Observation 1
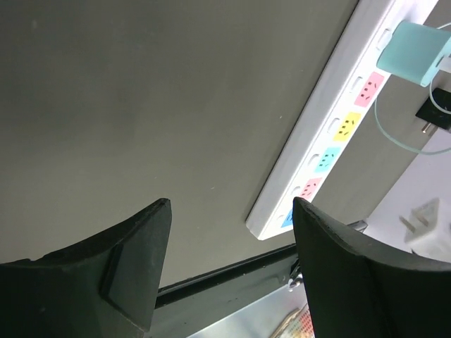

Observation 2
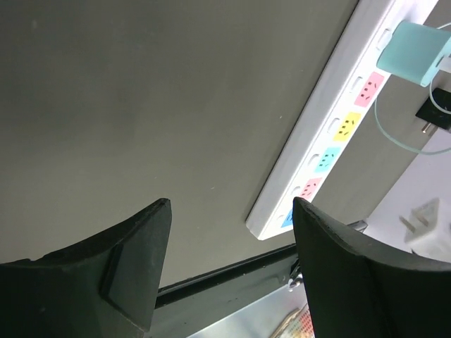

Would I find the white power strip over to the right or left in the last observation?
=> right
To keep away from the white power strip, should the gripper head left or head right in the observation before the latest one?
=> left
